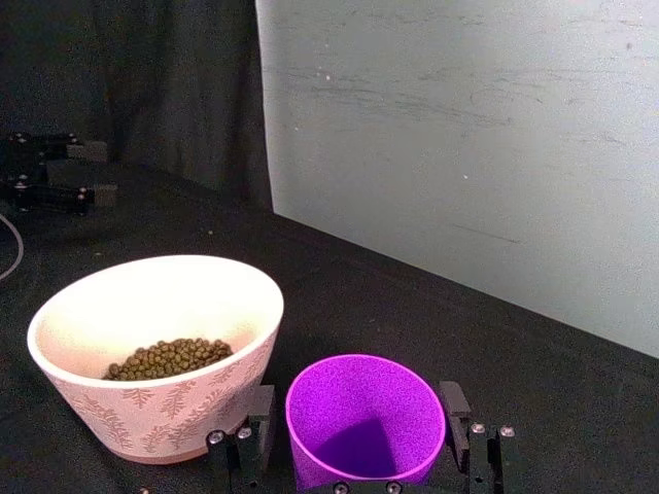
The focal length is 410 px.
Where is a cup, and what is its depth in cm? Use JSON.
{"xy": [366, 420], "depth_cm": 16.6}
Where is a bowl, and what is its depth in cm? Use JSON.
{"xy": [157, 354], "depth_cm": 27.6}
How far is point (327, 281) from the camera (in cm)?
42.5
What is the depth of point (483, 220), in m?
0.70
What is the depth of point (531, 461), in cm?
24.5
